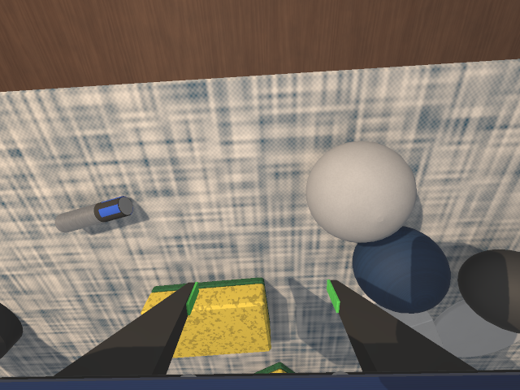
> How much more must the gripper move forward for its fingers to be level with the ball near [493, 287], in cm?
Around 3.9 centimetres
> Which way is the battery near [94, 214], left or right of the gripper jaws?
Left
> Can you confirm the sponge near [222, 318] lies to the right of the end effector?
Nope
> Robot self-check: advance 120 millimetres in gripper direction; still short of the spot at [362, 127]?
Nope
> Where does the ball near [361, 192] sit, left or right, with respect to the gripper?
Right
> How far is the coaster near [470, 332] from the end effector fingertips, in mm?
Around 262 millimetres
